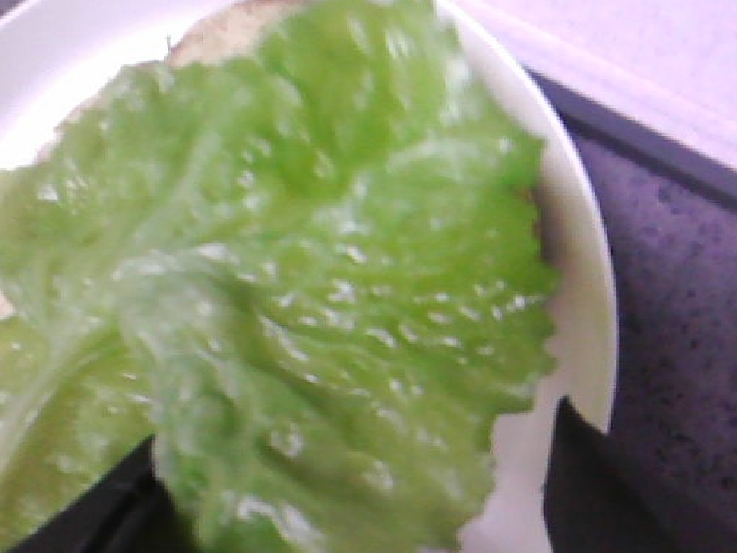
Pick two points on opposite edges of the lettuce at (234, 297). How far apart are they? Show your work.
True span ≈ 9.9 cm
Opposite edges: (14, 304), (551, 289)
Span in the image = √((551 − 14)² + (304 − 289)²) = 537 px
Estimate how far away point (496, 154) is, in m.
0.126
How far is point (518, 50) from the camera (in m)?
0.172
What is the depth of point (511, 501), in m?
0.151
